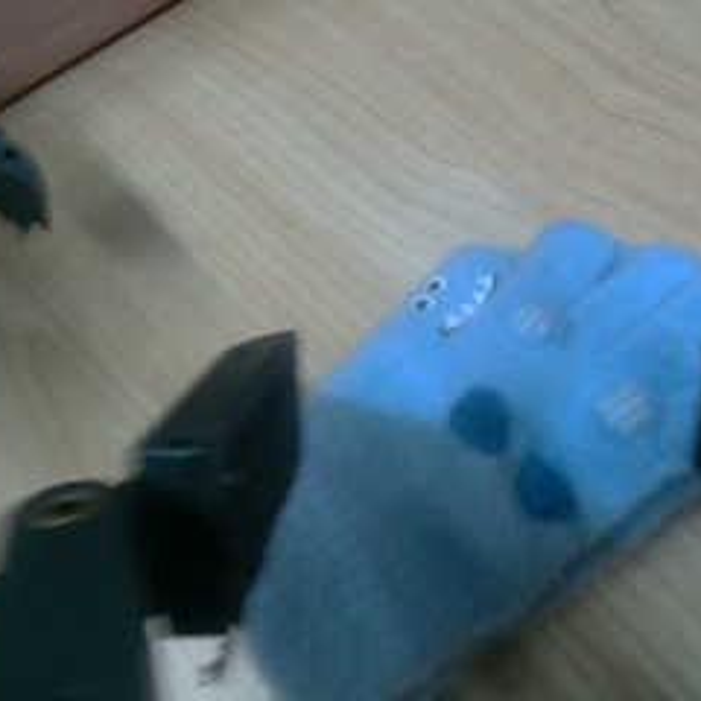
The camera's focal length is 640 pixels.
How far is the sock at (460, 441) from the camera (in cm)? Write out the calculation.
True span ≈ 7.0 cm
Edges: (364, 345), (590, 571)
Apparent span = √((590 − 364)² + (571 − 345)²) = 320 px
Depth = focal length × true span / apparent span = 640 × 7.0 / 320 = 14.0 cm
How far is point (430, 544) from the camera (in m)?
0.097
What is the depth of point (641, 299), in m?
0.152
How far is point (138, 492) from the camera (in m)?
0.065
